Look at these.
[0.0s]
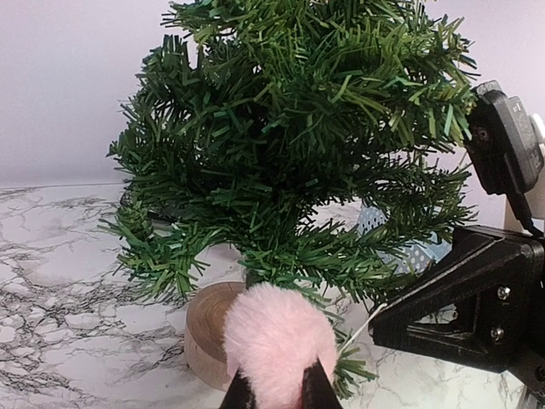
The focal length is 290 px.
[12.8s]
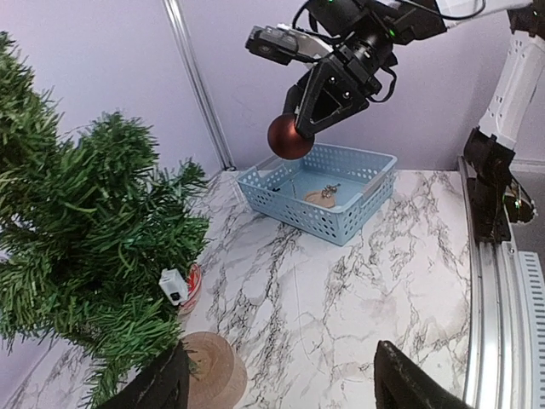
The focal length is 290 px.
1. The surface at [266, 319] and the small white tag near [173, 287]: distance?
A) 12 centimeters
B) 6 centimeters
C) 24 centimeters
C
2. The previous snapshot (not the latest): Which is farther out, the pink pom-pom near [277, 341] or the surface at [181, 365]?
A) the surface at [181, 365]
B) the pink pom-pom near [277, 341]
A
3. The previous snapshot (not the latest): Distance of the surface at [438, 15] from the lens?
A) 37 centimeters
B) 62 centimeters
B
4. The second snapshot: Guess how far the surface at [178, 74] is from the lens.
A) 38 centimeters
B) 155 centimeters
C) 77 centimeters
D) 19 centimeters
C
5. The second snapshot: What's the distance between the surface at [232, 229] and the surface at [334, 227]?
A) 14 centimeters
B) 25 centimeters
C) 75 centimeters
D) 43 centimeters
B
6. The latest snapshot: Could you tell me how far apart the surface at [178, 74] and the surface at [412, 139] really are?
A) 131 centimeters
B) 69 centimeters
B
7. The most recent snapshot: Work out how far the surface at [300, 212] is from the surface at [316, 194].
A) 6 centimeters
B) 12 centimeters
B
